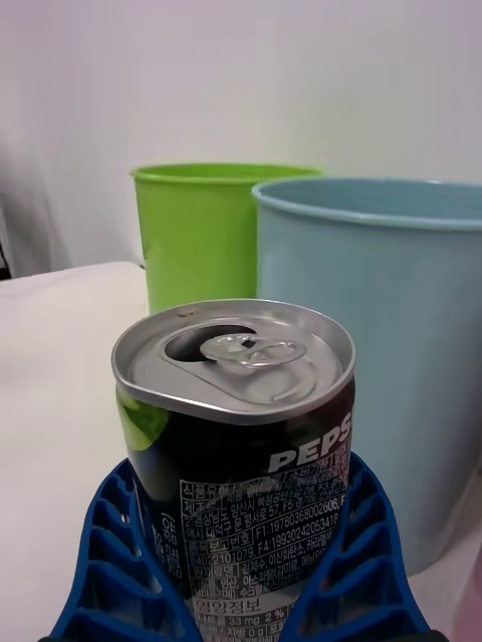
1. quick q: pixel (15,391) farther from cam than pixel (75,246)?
No
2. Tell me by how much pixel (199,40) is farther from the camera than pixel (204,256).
18.0 centimeters
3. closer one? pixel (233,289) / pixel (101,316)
Pixel (233,289)
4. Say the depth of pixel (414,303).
16.1 centimeters
